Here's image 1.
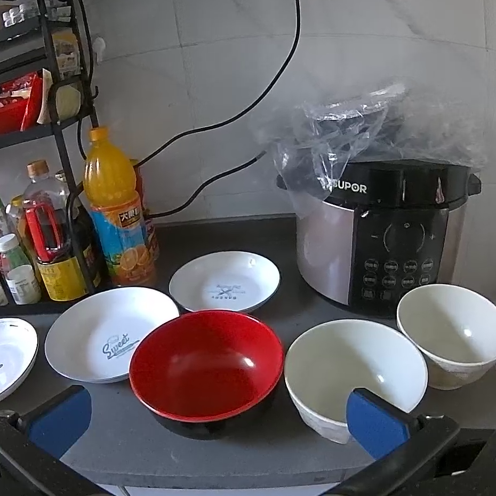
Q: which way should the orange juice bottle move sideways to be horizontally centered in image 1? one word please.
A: right
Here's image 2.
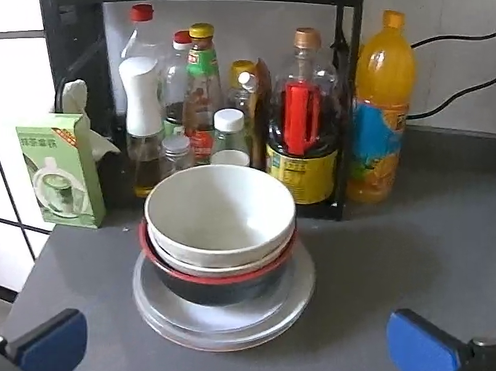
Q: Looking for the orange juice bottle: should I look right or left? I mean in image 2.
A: right
